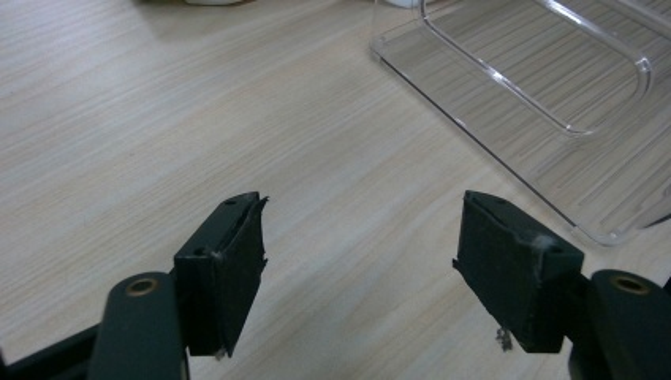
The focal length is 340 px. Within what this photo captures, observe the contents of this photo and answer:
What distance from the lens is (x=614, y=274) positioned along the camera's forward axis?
0.06 meters

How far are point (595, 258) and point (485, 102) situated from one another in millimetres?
89

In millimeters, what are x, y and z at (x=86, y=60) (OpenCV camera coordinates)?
(-136, -71, 186)

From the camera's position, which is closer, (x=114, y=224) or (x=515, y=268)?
(x=515, y=268)

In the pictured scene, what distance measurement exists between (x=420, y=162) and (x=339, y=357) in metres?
0.09

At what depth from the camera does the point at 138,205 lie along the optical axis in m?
0.14

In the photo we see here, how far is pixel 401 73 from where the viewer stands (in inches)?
7.43

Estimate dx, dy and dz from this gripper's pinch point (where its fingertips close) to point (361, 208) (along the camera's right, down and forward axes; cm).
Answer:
(0.1, 0.0, 3.1)

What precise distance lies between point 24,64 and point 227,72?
10.8 cm

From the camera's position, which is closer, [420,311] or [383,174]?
[420,311]

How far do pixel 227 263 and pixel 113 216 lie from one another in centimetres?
9.6

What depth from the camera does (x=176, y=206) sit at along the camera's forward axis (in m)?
0.14

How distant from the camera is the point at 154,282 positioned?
0.07m

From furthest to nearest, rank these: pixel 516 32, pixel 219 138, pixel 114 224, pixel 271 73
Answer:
pixel 516 32, pixel 271 73, pixel 219 138, pixel 114 224

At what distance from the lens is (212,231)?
7.6 cm

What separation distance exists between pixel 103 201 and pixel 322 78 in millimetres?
118

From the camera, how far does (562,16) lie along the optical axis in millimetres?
222

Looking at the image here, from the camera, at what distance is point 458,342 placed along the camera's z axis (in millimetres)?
119

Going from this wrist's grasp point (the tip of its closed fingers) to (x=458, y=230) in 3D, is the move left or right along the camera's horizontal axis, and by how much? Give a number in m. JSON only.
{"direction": "right", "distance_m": 0.041}

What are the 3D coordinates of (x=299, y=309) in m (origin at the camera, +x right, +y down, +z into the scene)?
(-0.013, 0.043, 0.123)

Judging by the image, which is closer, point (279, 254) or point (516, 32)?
point (279, 254)

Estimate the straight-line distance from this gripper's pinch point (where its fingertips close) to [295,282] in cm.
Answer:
3.9

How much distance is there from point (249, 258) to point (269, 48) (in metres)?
0.15

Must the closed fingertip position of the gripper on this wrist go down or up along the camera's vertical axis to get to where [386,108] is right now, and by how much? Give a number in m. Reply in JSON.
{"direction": "up", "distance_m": 0.049}

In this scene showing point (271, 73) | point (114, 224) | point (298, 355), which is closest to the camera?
point (298, 355)

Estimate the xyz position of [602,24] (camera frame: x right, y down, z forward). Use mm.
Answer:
(171, -106, 218)

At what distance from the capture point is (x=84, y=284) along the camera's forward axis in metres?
0.12
